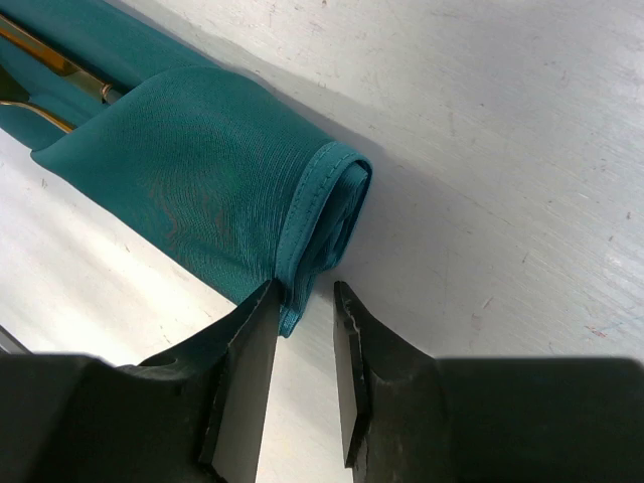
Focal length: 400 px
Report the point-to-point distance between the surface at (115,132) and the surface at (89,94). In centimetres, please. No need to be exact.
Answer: 3
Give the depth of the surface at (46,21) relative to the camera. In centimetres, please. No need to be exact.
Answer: 15
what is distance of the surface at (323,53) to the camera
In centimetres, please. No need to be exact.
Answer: 12
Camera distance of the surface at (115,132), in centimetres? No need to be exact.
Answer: 14
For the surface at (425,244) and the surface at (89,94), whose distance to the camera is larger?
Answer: surface at (89,94)
